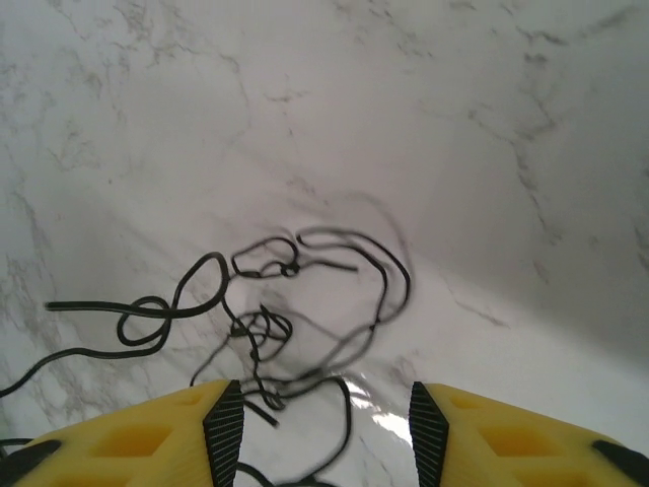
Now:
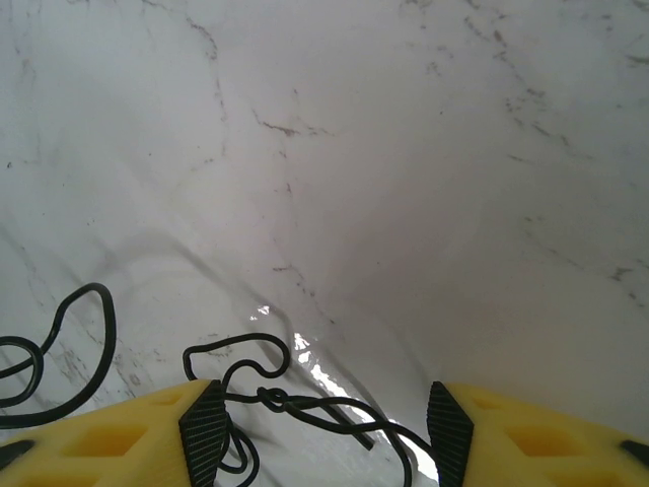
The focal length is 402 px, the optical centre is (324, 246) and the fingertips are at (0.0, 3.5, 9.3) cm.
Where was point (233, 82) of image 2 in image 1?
[250, 82]
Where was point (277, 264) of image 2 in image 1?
[289, 179]
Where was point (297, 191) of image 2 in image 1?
[297, 132]
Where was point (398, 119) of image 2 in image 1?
[345, 72]
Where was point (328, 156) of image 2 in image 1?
[310, 106]
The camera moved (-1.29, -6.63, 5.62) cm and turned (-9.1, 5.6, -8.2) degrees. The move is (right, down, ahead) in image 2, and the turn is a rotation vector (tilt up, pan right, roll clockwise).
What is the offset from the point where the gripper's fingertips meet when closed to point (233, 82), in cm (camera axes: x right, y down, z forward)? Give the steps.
Match in image 1: (250, 82)
Lens distortion: small
Without the rotation = (250, 82) rotated by (9.1, -5.6, 8.2) degrees = (232, -16)
Shift in y = -16 - 82 = -98 px
Pixels from centre = -16 - 246 = -262 px
Depth = (focal length * move down - pixels from centre * move ahead) / shift = (402 * (-6.63) - (-262) * 5.62) / (-98) = (-2665.26 - (-1472.44)) / (-98) = -1192.82 / (-98) = 12.2 cm
Right of the camera = (x - centre x) * depth / focal length = (233 - 324) * 12.2 / 402 = -2.8 cm
Down from the camera = (y - centre y) * depth / focal length = (82 - 246) * 12.2 / 402 = -5.0 cm
From the fingertips = (right, down, depth) - fingertips = (-2.8, -5.0, 12.2) - (0.0, 3.5, 9.3) = (-2.8, -8.5, 2.9) cm
Would closing now pinch that exact spot? no
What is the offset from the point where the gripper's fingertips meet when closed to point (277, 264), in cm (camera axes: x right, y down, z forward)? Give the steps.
Match in image 1: (289, 179)
Lens distortion: small
Without the rotation = (289, 179) rotated by (9.1, -5.6, 8.2) degrees = (262, 102)
Shift in y = 102 - 264 = -162 px
Pixels from centre = 102 - 246 = -144 px
Depth = (focal length * move down - pixels from centre * move ahead) / shift = (402 * (-6.63) - (-144) * 5.62) / (-162) = (-2665.26 - (-809.28)) / (-162) = -1855.98 / (-162) = 11.5 cm
Right of the camera = (x - centre x) * depth / focal length = (277 - 324) * 11.5 / 402 = -1.3 cm
Down from the camera = (y - centre y) * depth / focal length = (264 - 246) * 11.5 / 402 = 0.5 cm
From the fingertips = (right, down, depth) - fingertips = (-1.3, 0.5, 11.5) - (0.0, 3.5, 9.3) = (-1.3, -3.0, 2.2) cm
Would closing now pinch that exact spot? no
